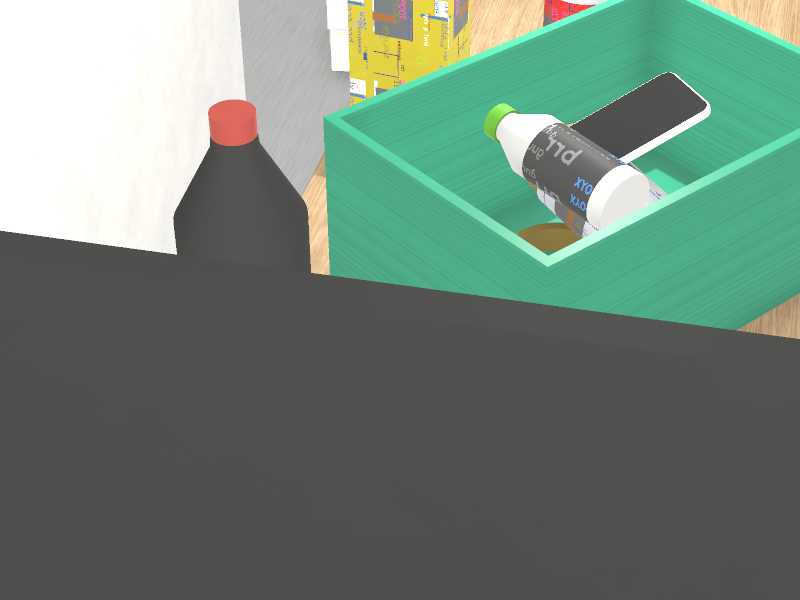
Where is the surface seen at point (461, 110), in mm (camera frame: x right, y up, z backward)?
(52, 161, -1334)

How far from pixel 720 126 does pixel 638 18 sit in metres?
0.12

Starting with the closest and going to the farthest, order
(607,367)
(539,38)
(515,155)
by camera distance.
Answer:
(607,367) < (515,155) < (539,38)

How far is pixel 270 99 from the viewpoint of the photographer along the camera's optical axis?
2793 mm

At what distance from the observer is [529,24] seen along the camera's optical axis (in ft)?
5.67

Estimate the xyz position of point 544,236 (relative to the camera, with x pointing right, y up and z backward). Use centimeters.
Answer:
(12.6, 5.6, -137.4)

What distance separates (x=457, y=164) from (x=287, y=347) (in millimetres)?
729

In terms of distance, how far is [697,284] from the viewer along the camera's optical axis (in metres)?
1.22

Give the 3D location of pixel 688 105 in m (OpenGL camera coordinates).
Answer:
(0.236, 0.159, -1.285)

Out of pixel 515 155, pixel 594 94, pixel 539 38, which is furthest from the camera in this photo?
pixel 594 94

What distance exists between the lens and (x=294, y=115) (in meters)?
2.75

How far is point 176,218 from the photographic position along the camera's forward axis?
3.336ft

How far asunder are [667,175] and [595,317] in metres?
0.88

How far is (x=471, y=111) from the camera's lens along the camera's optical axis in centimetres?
134.2

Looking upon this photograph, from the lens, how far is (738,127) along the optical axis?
4.634 feet

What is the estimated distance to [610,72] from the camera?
56.68 inches

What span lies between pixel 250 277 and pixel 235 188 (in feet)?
1.12

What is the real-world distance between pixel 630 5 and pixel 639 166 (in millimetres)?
161

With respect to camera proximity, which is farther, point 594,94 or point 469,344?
point 594,94

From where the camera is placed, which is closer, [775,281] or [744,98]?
[775,281]

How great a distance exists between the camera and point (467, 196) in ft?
4.57

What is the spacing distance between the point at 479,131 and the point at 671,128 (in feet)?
0.58
